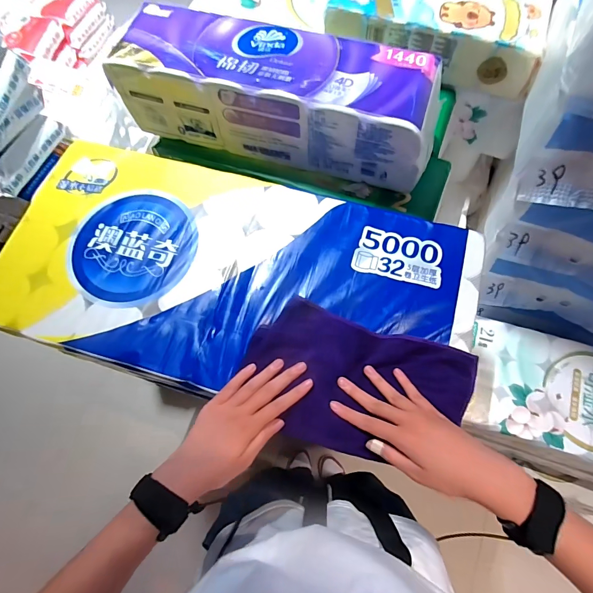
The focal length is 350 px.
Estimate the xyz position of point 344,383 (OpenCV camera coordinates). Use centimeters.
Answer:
(6.0, 10.7, 41.6)

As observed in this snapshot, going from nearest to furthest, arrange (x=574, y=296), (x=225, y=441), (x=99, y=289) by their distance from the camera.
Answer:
1. (x=225, y=441)
2. (x=99, y=289)
3. (x=574, y=296)

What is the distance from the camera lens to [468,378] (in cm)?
41.0

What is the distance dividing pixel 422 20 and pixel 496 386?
0.679 meters

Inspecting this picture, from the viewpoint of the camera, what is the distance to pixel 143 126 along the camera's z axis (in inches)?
24.64

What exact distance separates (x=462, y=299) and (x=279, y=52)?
0.435 meters

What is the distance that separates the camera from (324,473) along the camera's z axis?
4.132 feet

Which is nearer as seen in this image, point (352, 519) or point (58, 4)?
point (352, 519)

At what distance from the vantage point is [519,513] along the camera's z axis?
0.288m

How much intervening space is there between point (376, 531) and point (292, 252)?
0.390m

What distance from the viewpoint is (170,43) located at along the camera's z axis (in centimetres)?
52.6

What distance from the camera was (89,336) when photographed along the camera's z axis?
485 mm

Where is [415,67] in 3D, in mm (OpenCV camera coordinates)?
(166, -316, 482)

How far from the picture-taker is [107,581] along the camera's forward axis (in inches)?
11.74

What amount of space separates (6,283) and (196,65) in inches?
16.20

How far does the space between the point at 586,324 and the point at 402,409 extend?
1.792 ft

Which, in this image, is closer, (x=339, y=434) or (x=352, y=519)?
(x=339, y=434)

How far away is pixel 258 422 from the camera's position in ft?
1.306

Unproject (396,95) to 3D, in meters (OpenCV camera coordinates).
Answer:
(0.135, -0.269, 0.470)

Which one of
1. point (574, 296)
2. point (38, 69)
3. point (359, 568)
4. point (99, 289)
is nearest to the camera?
point (359, 568)

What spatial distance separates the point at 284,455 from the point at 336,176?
3.554ft

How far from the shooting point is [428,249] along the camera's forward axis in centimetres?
48.8
